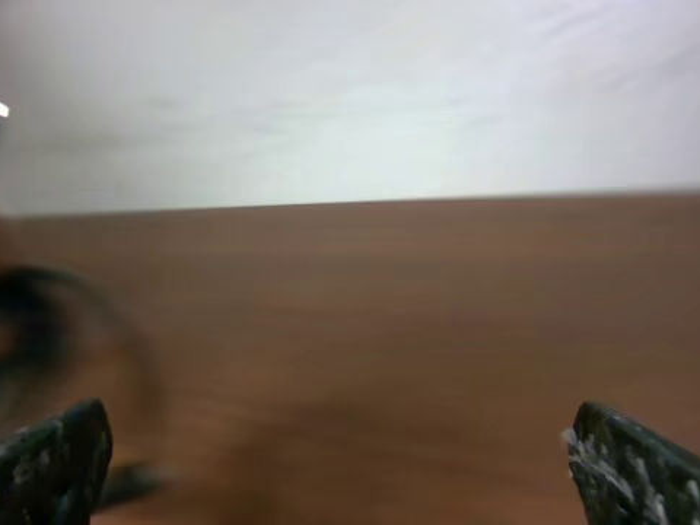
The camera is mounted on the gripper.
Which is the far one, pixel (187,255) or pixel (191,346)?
Pixel (187,255) is further away.
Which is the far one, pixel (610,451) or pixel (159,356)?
Pixel (159,356) is further away.
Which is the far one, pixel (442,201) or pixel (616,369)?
Pixel (442,201) is further away.
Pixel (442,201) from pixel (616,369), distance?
33.6 centimeters or so.
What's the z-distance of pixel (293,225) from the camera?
Looks like 63.5 centimeters.
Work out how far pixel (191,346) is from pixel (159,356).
They're about 3.0 centimeters apart.
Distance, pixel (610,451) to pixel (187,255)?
Close to 58.7 centimeters.
